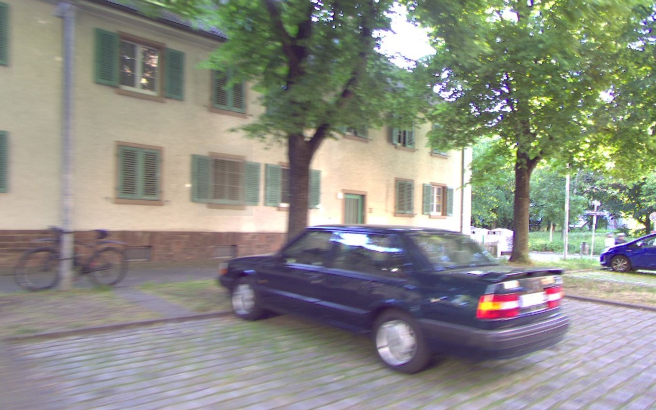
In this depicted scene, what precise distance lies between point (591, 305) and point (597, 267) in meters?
9.34

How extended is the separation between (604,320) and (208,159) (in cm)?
1073

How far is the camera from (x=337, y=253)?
5546 millimetres

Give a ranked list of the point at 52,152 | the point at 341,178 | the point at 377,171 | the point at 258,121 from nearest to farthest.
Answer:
the point at 258,121 < the point at 52,152 < the point at 341,178 < the point at 377,171

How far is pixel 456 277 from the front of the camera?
14.3 feet

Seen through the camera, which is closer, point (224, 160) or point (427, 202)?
point (224, 160)

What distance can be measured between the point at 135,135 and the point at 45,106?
219 cm

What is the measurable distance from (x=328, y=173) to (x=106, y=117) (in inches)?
312

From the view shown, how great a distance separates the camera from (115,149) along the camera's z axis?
40.8 feet

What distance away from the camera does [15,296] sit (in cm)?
685

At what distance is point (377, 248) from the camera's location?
5.19 m

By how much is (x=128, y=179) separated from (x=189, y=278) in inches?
181

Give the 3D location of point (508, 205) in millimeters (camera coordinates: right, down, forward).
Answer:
(19758, 39, 53414)

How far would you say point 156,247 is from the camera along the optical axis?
515 inches

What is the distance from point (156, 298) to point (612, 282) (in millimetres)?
11589

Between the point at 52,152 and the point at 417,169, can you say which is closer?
the point at 52,152

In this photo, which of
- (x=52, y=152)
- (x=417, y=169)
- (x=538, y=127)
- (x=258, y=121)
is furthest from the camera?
(x=417, y=169)

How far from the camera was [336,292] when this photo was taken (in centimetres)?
535

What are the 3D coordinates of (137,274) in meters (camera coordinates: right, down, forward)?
(-4.10, 1.44, 10.04)

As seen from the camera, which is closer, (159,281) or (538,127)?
(159,281)

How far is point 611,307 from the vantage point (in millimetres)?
9041

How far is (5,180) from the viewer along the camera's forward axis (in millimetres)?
10620

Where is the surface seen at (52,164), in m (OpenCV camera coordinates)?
(-6.67, -0.94, 11.38)
